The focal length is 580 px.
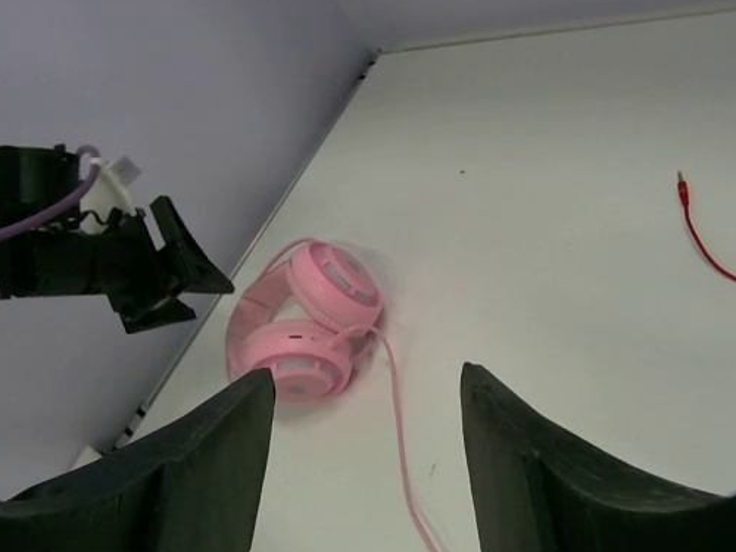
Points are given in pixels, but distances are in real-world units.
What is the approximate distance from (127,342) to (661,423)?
2.213 feet

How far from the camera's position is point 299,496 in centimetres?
53.0

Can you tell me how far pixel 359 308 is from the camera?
21.06 inches

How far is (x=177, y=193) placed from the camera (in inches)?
31.66

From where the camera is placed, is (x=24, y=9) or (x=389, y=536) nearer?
(x=389, y=536)

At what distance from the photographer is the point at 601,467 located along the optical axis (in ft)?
0.262

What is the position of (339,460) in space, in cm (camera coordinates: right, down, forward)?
(-2.6, 16.9, 52.7)

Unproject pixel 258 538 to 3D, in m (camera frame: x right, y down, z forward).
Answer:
(-0.102, 0.244, 0.532)

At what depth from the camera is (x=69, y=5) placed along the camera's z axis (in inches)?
26.95

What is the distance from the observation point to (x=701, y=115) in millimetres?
503

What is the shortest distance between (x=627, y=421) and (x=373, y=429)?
0.222 meters

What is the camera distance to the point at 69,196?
474mm

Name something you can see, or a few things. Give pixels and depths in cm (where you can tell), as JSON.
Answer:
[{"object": "pink headphones", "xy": [303, 328], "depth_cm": 51.8}, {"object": "cable", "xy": [414, 508]}]

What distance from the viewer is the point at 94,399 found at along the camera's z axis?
789 millimetres

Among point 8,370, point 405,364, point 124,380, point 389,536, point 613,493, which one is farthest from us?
point 124,380

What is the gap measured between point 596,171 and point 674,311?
16.9 cm

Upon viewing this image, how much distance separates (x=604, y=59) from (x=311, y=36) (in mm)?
451

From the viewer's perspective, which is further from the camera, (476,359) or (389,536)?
(476,359)
